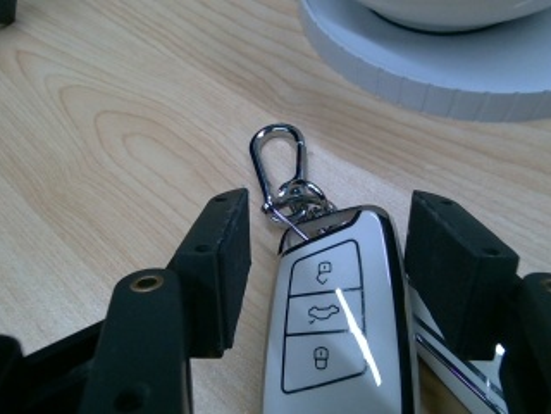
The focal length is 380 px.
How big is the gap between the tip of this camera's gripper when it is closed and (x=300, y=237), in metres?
0.009

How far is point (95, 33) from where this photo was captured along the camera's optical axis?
0.20 meters

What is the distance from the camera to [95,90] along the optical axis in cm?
18.3

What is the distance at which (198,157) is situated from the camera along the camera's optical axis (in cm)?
15.5

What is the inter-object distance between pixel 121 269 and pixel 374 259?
9.0cm

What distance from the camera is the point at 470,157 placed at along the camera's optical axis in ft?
0.44

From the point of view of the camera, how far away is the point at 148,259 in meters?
0.14

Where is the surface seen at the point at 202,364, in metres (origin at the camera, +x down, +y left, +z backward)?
(0.049, 0.022, -0.117)

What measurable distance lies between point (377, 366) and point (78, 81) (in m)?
0.18

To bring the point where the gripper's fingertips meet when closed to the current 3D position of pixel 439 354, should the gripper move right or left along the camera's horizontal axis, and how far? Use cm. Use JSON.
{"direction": "right", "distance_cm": 3.1}

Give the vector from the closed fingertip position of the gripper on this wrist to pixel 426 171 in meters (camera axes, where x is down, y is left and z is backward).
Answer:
(-0.020, -0.040, -0.024)

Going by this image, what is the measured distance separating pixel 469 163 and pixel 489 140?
1.4cm

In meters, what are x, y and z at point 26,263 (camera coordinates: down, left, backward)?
(0.021, 0.092, -0.143)

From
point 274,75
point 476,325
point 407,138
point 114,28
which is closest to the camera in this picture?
point 476,325

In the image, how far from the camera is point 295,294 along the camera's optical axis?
0.336 feet

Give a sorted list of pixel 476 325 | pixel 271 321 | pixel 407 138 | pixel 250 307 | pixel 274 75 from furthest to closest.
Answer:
pixel 274 75, pixel 407 138, pixel 250 307, pixel 271 321, pixel 476 325

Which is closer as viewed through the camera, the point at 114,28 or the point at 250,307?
the point at 250,307

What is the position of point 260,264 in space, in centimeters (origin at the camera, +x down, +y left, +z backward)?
(2.0, 0.5, -13.0)

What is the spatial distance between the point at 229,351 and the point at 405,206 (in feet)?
0.25

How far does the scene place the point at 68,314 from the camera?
13.1cm

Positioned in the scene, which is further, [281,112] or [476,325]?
[281,112]

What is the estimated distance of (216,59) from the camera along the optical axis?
181 millimetres

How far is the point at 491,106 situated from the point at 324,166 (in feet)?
0.22

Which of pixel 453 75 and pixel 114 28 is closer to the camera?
pixel 453 75

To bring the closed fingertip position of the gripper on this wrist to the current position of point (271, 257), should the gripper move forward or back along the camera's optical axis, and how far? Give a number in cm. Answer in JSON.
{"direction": "forward", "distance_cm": 1.9}

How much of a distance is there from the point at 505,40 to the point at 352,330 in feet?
0.43

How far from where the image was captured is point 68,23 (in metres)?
0.21
